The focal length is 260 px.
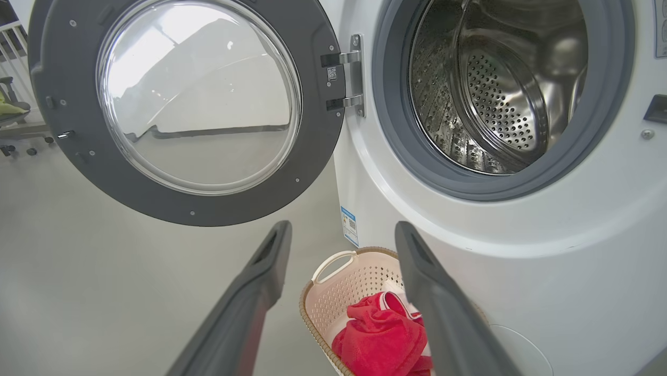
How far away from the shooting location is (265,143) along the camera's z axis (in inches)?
17.55

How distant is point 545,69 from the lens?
470 millimetres

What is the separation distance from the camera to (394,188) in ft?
1.614

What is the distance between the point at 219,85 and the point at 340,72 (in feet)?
0.645

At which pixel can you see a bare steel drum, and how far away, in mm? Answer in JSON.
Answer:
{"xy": [500, 90], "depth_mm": 554}

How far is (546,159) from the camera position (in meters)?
0.267

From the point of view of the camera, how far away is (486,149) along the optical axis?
0.601m

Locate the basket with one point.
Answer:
[335,261]

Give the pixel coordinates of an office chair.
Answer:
[20,107]

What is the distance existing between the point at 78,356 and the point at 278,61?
2.397ft

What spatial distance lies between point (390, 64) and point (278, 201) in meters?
0.312

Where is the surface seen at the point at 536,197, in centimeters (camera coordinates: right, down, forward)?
(23.3, 1.0, 29.4)

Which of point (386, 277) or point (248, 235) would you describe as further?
point (248, 235)

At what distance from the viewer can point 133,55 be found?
0.331 m

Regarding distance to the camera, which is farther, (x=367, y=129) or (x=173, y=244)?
(x=173, y=244)

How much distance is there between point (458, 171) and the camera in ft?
1.337

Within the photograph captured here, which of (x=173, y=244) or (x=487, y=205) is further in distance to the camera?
(x=173, y=244)

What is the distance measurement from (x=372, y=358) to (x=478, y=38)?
61.3 cm

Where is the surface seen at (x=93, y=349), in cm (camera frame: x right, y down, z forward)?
(-51.6, 34.7, 53.9)

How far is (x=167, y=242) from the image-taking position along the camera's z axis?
0.838m
